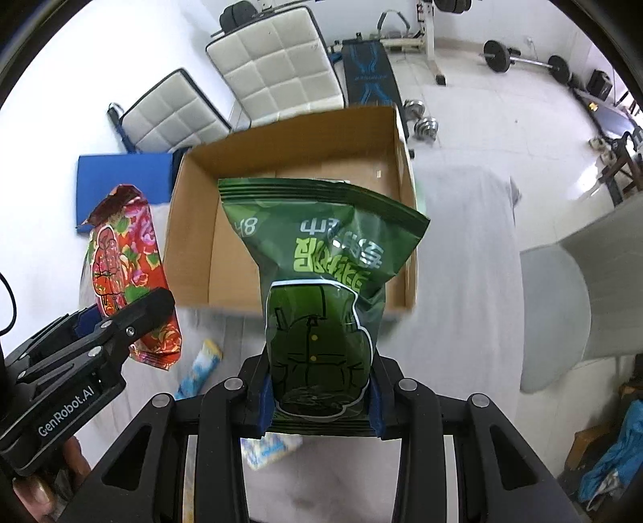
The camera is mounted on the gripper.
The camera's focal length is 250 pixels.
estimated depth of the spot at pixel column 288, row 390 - 8.2 cm
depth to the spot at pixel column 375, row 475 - 23.5 cm
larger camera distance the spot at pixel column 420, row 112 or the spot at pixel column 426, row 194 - The spot at pixel column 420, row 112
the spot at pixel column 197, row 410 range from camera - 6.3 cm
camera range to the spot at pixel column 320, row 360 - 7.7 cm
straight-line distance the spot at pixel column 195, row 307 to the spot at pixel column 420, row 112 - 129.7 cm
